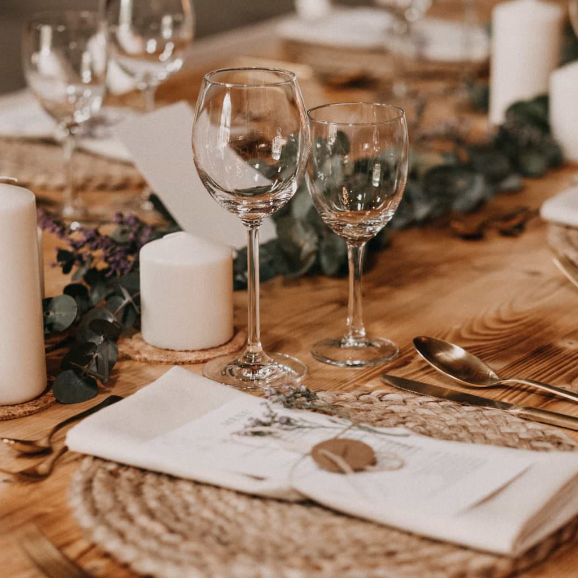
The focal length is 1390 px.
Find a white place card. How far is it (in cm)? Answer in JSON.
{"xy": [182, 175], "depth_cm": 103.6}
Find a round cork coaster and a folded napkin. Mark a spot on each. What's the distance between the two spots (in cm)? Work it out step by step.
Round cork coaster: pixel (173, 356), depth ≈ 93.2 cm
Folded napkin: pixel (381, 37), depth ≈ 175.2 cm
Gap in the image plane ≈ 41.0 cm
Depth gap = 175.2 − 93.2 = 82.0 cm
Straight-line distance = √(gap in the image plane² + depth gap²) = √(41.0² + 82.0²) = 91.7 cm
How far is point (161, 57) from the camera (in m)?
1.270
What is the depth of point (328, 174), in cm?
89.6
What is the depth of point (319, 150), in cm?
89.7
